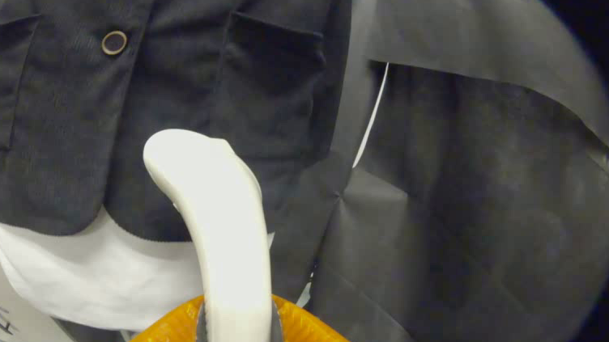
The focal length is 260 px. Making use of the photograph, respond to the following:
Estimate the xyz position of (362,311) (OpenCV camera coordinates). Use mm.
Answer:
(232, 539, 763)

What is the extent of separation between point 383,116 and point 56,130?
0.821 m

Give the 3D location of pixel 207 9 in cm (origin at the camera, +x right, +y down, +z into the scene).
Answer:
(-7.1, -16.6, 17.3)

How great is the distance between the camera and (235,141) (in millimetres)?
222

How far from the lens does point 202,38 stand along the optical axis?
0.181 metres

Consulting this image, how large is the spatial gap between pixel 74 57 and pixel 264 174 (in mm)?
220

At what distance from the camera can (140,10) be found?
0.474 ft

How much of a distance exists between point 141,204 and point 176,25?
0.611 ft

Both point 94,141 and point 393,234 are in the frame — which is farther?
point 393,234

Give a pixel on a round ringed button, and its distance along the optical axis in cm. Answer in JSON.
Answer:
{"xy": [114, 43], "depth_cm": 14.4}

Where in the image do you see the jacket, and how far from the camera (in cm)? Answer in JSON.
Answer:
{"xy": [155, 61], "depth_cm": 17.0}

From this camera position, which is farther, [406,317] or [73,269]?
[406,317]

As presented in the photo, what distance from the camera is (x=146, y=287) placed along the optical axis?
220mm

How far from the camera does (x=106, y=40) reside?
140 mm

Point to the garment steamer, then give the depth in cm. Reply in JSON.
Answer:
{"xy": [219, 239], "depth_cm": 11.3}

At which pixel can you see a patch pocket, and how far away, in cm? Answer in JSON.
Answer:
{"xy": [276, 86], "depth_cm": 22.6}

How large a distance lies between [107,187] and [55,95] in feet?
0.365

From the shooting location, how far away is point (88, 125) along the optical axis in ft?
0.507

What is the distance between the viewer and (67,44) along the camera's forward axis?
0.122m

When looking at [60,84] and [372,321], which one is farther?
[372,321]

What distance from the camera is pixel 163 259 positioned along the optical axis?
0.227 m
